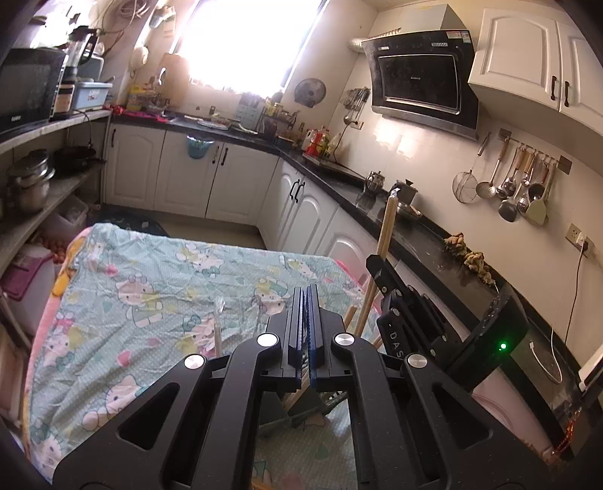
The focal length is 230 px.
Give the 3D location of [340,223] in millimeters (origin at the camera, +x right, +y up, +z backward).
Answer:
(161, 68, -944)

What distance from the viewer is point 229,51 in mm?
1465

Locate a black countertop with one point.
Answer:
[422,234]

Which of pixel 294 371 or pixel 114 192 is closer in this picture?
pixel 294 371

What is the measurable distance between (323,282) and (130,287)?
0.479 metres

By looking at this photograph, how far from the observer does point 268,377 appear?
0.210ft

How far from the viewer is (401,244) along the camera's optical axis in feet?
2.148

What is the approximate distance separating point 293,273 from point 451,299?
423mm

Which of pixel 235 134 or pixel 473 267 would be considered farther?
pixel 235 134

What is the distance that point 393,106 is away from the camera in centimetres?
129.6

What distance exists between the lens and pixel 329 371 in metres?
0.065

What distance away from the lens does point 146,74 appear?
3.907 ft

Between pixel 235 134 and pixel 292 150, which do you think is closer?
pixel 235 134

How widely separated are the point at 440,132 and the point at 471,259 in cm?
78.3

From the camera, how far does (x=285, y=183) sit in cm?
146.6

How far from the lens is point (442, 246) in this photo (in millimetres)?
875

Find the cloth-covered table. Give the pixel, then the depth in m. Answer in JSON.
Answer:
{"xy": [151, 271], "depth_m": 0.414}

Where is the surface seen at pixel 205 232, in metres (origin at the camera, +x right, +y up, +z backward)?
(-0.694, 0.058, -1.601)

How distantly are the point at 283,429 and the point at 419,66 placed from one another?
1588 millimetres
